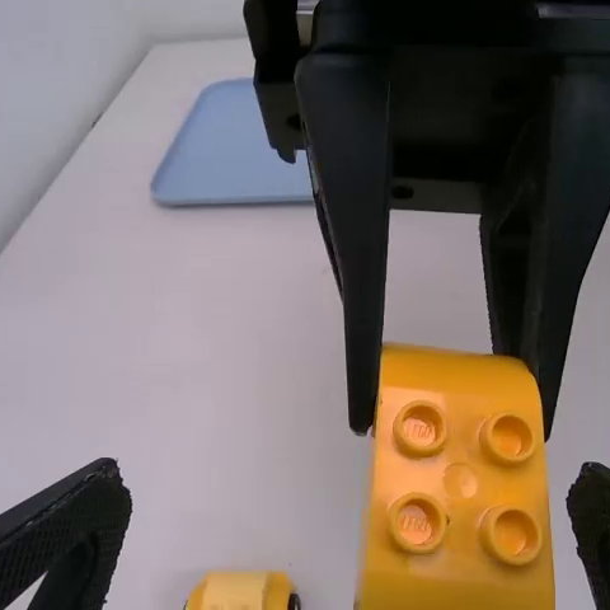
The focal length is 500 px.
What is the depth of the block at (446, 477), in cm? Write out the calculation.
True size ≈ 3.1 cm
Opposite edges: (371, 477), (545, 477)
Size in the image = 545 - 371 = 174 px
Distance from the camera = focal length * true size / size in the image = 500 * 3.1 / 174 = 8.9 cm
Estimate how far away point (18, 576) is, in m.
0.07
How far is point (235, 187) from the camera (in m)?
0.54
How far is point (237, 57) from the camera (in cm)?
76.3
